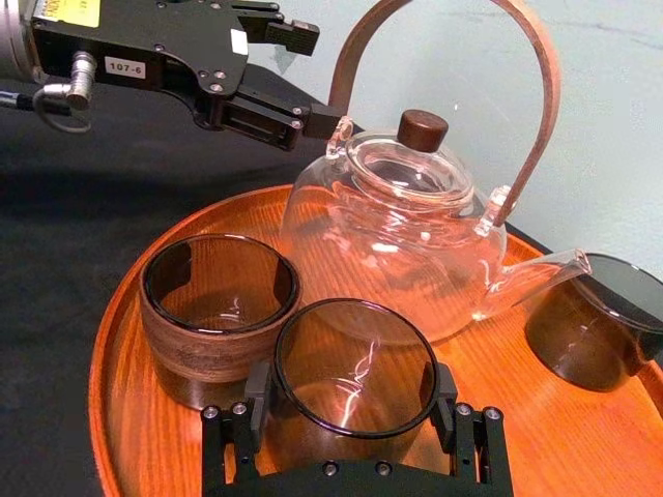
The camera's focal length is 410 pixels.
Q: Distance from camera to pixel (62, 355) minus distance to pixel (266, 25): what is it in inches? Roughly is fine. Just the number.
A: -3
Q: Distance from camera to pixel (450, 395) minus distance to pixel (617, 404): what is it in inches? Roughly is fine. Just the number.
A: -3
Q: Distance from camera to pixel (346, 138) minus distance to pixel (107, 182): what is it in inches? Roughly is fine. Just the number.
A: -3
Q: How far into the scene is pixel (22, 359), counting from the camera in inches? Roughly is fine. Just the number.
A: 8
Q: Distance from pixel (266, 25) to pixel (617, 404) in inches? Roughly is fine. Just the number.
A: 13
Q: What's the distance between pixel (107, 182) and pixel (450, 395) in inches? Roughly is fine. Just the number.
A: 12
